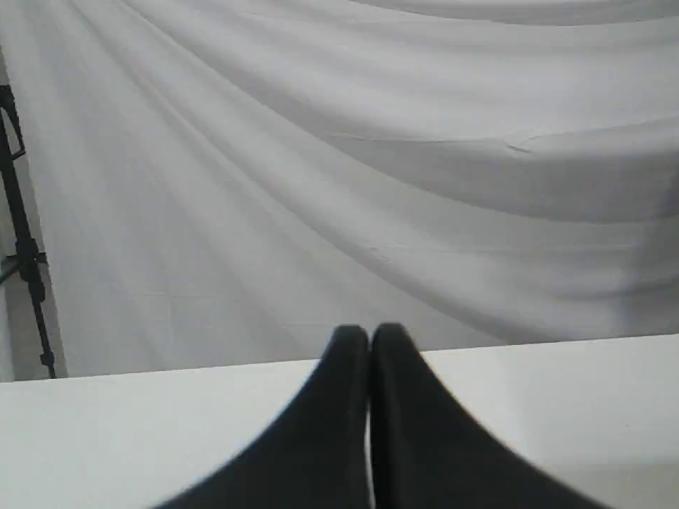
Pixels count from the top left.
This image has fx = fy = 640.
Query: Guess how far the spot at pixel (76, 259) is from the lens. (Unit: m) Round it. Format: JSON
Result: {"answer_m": 1.3}
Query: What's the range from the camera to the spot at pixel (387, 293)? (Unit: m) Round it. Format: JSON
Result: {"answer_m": 1.2}
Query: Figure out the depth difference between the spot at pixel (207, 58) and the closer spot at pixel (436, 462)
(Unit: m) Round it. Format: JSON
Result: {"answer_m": 1.1}
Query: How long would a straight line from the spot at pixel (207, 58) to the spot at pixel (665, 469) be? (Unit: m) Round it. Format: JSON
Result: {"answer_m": 1.0}
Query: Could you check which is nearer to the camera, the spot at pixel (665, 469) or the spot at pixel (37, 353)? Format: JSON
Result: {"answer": "spot at pixel (665, 469)"}
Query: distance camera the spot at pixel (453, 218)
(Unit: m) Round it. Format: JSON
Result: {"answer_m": 1.2}
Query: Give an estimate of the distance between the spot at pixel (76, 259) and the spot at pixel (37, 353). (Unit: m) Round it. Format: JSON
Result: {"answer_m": 0.2}
